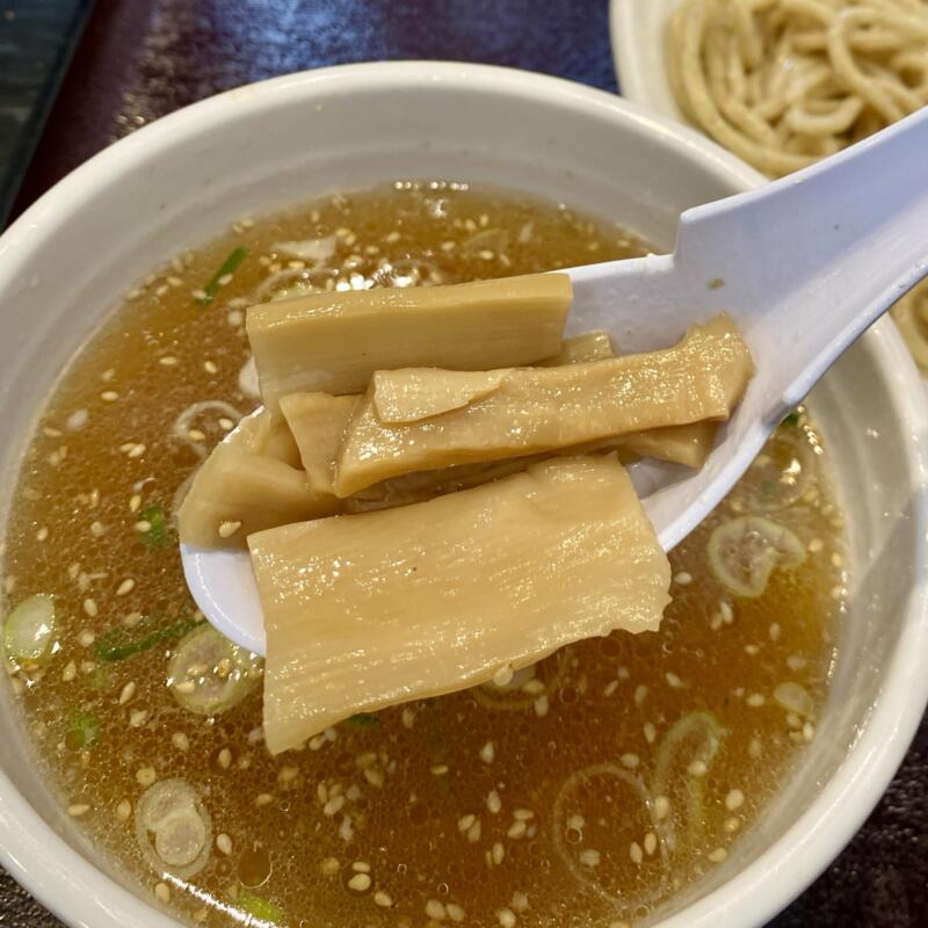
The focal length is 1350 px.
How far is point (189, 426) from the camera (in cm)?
21.0
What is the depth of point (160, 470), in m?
0.21
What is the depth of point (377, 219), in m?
0.23
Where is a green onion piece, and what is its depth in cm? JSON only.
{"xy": [139, 644], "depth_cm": 19.2}
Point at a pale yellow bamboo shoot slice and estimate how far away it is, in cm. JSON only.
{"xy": [450, 589], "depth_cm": 16.5}
